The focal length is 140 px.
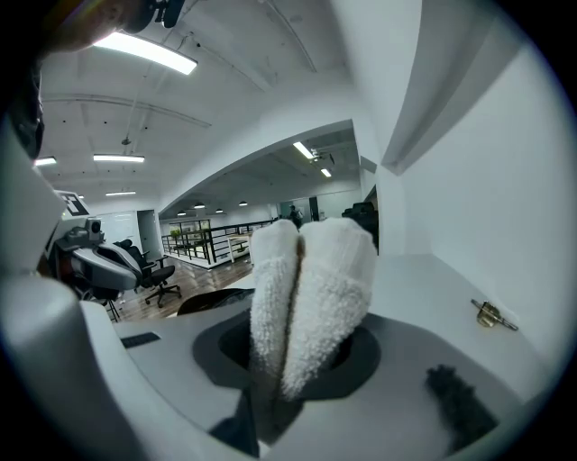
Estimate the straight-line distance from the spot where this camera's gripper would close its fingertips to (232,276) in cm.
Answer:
281.9

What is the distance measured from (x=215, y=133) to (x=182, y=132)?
115.8 centimetres

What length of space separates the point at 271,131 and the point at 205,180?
2.025 m

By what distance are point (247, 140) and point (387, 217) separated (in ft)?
7.731

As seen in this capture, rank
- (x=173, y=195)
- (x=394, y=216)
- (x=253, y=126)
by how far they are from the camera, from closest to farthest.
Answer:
1. (x=394, y=216)
2. (x=253, y=126)
3. (x=173, y=195)

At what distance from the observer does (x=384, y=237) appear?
1223 mm

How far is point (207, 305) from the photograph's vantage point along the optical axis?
368 millimetres

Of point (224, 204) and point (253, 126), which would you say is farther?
point (224, 204)

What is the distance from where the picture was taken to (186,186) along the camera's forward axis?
3191mm

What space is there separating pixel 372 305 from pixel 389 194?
1241mm

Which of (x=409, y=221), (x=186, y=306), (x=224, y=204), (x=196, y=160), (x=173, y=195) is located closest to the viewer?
(x=186, y=306)

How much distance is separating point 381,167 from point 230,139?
2583 mm

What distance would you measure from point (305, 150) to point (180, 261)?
17.945ft

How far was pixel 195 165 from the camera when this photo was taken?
285.8cm

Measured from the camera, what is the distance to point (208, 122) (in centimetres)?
228.3

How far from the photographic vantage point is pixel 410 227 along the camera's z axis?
3.026 feet

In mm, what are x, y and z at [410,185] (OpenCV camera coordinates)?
(942, -365, 830)

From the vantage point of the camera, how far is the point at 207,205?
513.1 cm

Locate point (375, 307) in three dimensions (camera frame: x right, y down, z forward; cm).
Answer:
(24.5, 22.1, 32.5)

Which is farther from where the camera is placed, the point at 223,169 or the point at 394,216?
the point at 223,169

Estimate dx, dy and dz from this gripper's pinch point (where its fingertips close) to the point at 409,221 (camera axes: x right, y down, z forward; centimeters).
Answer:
(101.5, -14.1, 82.5)

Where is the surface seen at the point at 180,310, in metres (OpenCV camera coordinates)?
(-0.298, 0.214, 0.277)

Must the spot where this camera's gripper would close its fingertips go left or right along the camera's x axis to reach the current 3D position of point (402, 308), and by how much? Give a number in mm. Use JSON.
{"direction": "right", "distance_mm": 320}

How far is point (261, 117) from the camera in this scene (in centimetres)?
180.4

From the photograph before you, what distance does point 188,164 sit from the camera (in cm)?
301.8

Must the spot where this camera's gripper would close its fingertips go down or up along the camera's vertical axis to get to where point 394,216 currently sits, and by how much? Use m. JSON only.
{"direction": "up", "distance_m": 0.200}

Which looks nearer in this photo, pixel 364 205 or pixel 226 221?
pixel 364 205
